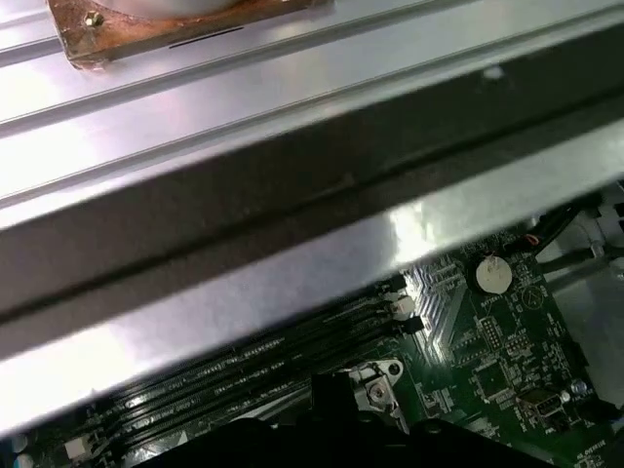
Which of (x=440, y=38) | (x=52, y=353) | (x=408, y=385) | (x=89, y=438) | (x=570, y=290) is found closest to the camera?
(x=52, y=353)

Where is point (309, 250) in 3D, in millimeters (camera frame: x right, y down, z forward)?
(0, 1, 41)

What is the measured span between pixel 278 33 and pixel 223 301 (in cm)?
23.2

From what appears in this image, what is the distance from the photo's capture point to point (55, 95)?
0.209 m

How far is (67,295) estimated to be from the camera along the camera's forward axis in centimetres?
3.7

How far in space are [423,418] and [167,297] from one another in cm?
18.2

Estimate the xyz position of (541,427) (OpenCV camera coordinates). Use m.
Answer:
(0.117, 0.096, 0.193)

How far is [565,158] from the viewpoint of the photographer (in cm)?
4.6

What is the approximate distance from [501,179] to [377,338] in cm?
15.4

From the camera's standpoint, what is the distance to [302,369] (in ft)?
0.597

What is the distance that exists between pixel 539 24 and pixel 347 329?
241 millimetres

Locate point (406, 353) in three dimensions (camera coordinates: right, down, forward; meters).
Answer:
(0.047, 0.057, 0.190)

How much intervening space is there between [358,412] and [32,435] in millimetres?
143

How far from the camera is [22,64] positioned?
0.683ft

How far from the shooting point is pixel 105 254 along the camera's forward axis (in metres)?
0.037

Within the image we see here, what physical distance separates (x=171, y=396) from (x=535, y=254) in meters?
0.206

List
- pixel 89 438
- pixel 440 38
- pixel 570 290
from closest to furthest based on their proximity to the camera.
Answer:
1. pixel 89 438
2. pixel 570 290
3. pixel 440 38

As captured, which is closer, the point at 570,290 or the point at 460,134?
the point at 460,134

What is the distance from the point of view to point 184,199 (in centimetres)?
3.9

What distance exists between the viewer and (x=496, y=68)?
1.78 inches

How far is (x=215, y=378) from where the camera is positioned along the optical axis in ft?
0.580

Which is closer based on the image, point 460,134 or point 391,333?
point 460,134

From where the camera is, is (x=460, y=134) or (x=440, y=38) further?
(x=440, y=38)
